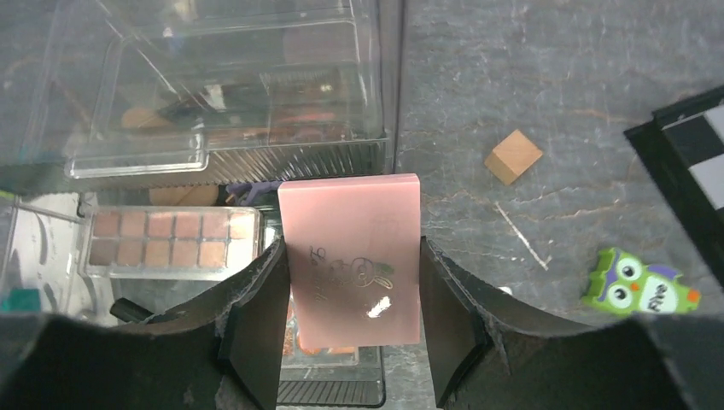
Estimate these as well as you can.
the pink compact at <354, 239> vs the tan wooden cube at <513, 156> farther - The tan wooden cube
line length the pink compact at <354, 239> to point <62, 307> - 12.9 inches
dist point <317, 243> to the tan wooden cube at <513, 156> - 8.6 inches
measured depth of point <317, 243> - 5.5 inches
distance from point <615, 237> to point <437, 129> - 6.9 inches
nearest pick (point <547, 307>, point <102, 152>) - Point <102, 152>
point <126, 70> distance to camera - 11.3 inches
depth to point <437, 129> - 13.5 inches
